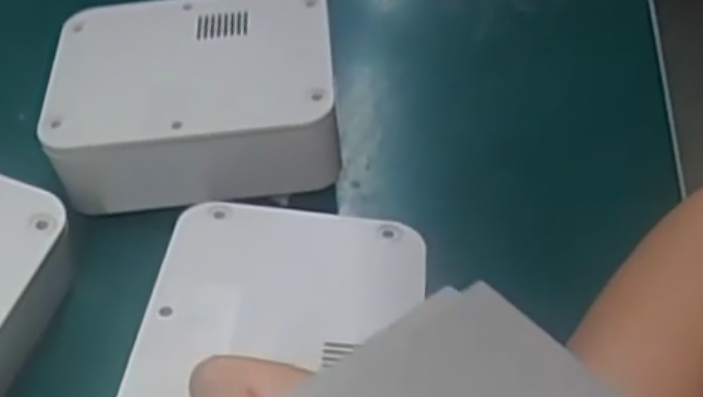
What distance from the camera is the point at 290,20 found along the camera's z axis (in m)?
0.41

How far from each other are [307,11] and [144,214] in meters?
0.12

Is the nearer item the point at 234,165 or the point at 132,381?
the point at 132,381

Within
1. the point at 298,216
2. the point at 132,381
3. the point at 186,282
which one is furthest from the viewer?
the point at 298,216

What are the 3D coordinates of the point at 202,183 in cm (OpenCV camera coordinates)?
(-6.6, -0.7, 39.0)

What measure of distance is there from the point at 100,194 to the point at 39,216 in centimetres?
5.1

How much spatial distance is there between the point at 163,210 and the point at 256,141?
0.195 ft

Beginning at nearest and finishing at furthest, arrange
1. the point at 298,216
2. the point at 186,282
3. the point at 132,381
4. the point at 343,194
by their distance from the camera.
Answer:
the point at 132,381
the point at 186,282
the point at 298,216
the point at 343,194

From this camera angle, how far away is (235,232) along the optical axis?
34.2 cm

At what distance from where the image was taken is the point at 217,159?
379mm

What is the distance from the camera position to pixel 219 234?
1.116 feet

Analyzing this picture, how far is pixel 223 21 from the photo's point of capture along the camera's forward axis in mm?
428

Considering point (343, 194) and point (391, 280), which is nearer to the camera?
point (391, 280)

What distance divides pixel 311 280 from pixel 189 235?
0.166 ft

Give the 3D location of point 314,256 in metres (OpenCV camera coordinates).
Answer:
(-0.014, 0.023, 0.340)

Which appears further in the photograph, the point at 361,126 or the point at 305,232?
the point at 361,126

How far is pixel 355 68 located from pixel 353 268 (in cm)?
17.4

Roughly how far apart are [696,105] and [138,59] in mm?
1548

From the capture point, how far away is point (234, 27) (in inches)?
16.89

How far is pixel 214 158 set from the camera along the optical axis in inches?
14.88

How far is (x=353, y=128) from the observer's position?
452mm

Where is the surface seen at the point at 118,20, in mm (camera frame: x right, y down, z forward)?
(-112, -85, 423)

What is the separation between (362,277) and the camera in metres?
0.34
